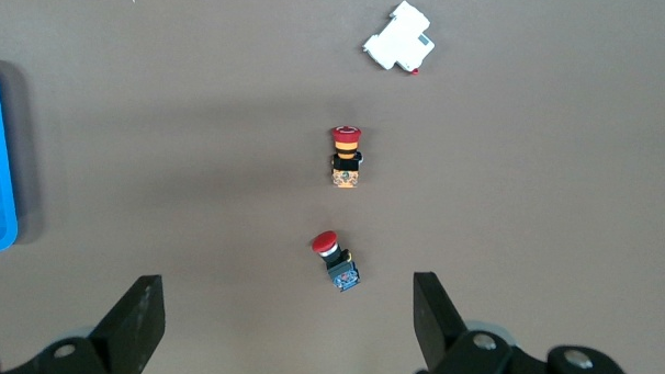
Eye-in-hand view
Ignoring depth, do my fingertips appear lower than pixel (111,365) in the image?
No
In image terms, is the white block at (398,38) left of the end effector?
No
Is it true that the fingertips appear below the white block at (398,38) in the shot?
Yes
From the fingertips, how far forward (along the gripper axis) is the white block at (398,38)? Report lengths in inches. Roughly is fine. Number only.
15
